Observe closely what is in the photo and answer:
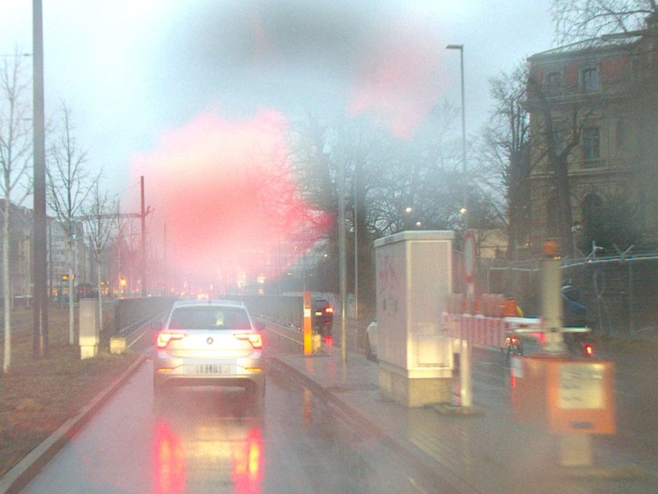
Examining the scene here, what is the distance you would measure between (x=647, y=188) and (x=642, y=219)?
0.16 metres

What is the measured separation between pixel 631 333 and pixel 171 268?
10.4 metres

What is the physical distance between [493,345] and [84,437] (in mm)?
4430

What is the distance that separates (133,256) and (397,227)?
46820 millimetres

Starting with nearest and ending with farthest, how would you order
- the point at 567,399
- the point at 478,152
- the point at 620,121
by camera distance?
the point at 620,121 → the point at 567,399 → the point at 478,152

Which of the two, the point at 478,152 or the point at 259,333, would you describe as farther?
the point at 259,333

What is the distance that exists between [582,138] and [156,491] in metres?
10.5

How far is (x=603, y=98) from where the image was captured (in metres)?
4.51

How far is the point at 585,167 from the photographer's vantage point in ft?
14.9

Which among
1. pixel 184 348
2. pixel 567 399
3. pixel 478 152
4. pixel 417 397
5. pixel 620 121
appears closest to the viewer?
pixel 620 121

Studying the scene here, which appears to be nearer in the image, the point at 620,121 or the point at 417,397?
the point at 620,121

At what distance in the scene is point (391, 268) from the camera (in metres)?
14.1

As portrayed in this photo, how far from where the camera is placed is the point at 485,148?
11.2 meters

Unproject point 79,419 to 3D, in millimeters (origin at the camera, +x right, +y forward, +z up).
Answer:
(-2904, 11551, -1913)

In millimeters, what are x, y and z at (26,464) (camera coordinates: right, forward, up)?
(-2511, 8187, -1715)

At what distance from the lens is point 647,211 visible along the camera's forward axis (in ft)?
14.9

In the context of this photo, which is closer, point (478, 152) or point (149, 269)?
point (478, 152)

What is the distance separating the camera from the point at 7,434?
32.5 feet

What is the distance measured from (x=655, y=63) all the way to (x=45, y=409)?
30.7ft

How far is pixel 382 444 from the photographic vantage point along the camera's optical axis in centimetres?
1056

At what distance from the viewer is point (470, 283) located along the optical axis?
11251 mm

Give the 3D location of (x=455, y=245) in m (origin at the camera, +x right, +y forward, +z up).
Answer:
(1.60, 13.01, 0.02)

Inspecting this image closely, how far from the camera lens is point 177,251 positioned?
556 inches
